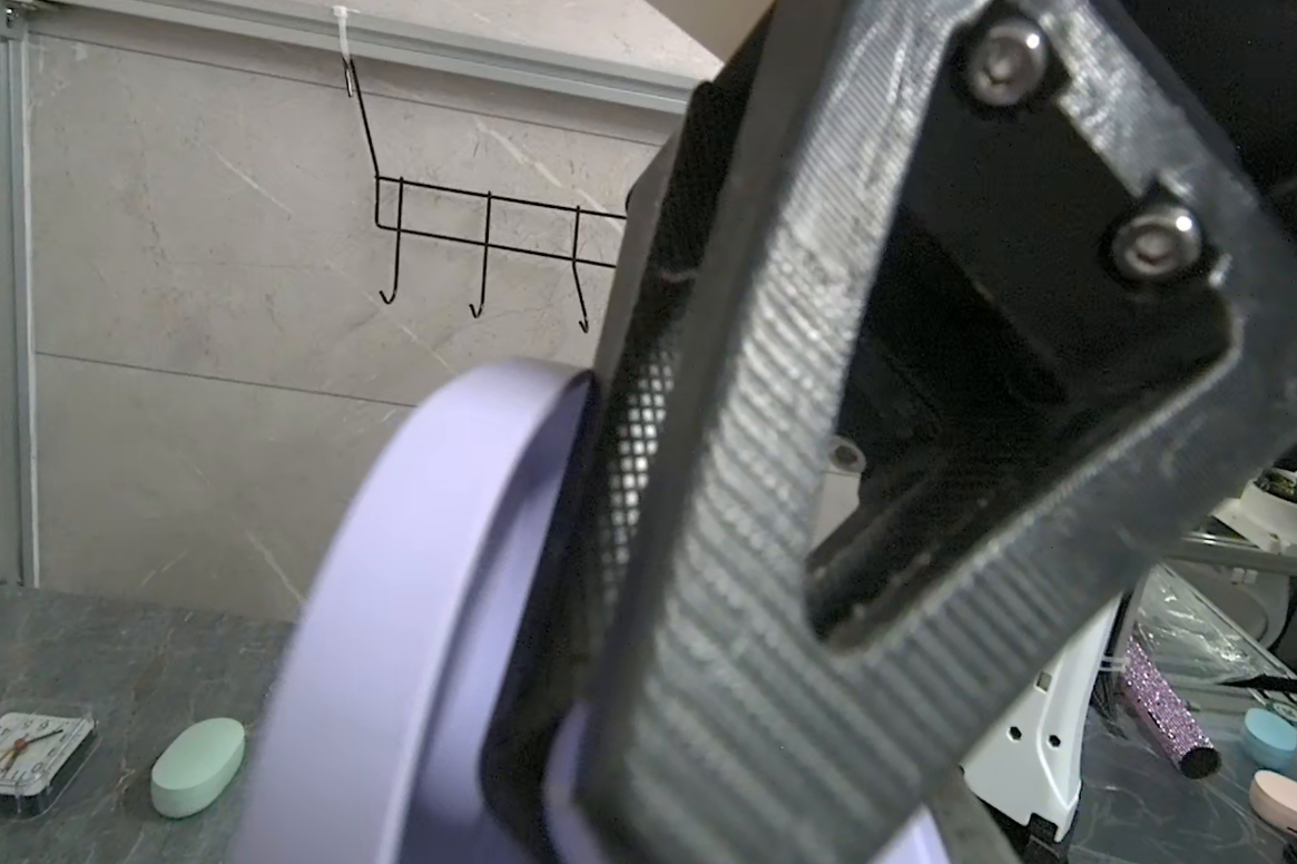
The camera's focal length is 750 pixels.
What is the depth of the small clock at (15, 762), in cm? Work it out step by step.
Real size ≈ 6.6 cm
Opposite edges: (15, 707), (15, 815)
Size in the image = 815 - 707 = 108 px
Depth = focal length · real size / size in the image = 750 · 6.6 / 108 = 45.8 cm
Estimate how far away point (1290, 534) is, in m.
1.125
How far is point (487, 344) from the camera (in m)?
0.670
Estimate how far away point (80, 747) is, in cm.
48.9
